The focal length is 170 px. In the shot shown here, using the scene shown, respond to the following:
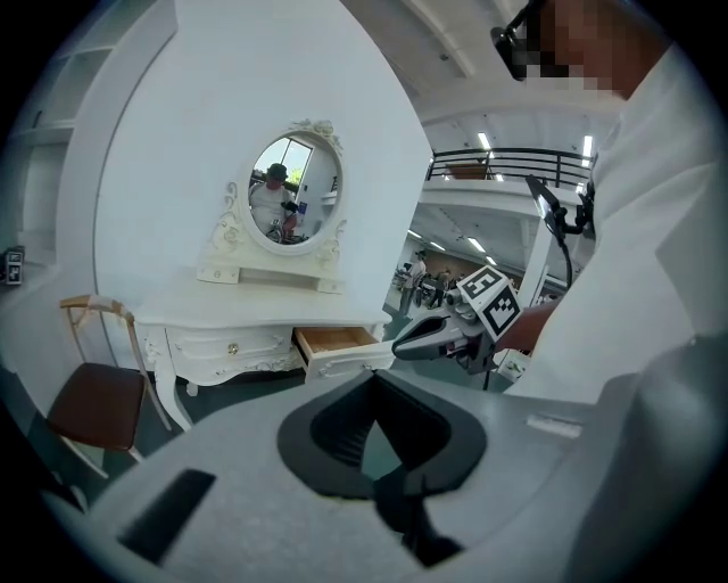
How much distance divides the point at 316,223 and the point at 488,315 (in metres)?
0.936

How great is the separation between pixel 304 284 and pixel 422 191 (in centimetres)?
358.7

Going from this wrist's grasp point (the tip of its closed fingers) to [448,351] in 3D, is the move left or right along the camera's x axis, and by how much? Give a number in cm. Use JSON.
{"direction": "right", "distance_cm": 11.3}

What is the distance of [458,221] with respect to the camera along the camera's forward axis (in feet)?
12.324

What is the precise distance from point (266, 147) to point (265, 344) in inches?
33.09

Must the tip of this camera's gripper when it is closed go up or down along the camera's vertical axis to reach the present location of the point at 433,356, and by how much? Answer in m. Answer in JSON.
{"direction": "down", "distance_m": 0.045}

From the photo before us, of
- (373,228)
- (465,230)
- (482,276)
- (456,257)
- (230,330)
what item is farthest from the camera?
(456,257)

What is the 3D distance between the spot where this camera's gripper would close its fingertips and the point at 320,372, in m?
0.462

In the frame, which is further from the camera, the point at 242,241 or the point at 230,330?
the point at 242,241

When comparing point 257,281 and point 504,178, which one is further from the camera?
point 504,178

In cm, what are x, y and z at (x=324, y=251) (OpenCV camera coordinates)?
(-24.5, -22.8, 95.4)

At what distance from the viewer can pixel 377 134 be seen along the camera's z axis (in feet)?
2.794

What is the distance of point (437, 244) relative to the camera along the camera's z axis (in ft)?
16.768

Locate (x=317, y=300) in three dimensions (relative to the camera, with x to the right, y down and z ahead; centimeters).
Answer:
(-23.4, 4.4, 79.1)

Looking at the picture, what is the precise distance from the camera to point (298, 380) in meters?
1.161

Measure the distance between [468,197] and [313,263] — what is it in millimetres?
3073

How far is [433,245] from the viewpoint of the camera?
5.178 metres

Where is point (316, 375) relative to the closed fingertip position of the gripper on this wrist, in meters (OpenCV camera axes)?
(-0.167, 0.211, 0.384)

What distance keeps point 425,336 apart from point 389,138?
126.5 centimetres

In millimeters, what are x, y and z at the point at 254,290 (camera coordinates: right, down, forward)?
(-474, 1, 643)

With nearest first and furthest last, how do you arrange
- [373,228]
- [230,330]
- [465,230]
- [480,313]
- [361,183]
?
[480,313] → [230,330] → [361,183] → [373,228] → [465,230]

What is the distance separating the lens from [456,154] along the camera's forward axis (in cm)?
280.1

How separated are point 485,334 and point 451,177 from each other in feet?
13.310

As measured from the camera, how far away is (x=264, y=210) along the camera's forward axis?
2.345 ft

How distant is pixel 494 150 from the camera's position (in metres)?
2.233

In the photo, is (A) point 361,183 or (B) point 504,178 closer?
(A) point 361,183

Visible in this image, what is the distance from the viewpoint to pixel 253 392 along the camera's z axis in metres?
0.912
